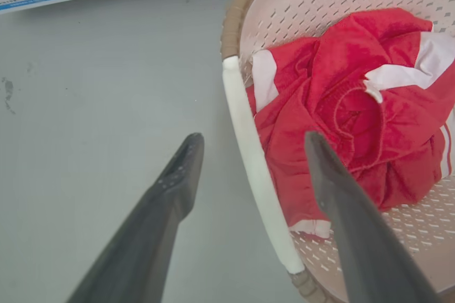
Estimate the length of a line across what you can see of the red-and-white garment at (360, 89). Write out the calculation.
Actual size ≈ 20.4 cm
Edge pixels: (335, 24), (406, 204)
Size in pixels = √((406 − 335)² + (204 − 24)²) = 193 px
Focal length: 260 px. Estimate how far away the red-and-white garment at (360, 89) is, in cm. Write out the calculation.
Distance from the camera = focal length × actual size ÷ size in pixels = 260 × 20.4 ÷ 193 = 27.5 cm
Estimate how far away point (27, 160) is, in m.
0.281
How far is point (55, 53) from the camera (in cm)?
30.1
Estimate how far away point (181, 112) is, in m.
0.311
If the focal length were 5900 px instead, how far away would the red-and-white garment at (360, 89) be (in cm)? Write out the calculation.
Distance from the camera = focal length × actual size ÷ size in pixels = 5900 × 20.4 ÷ 193 = 623.6 cm
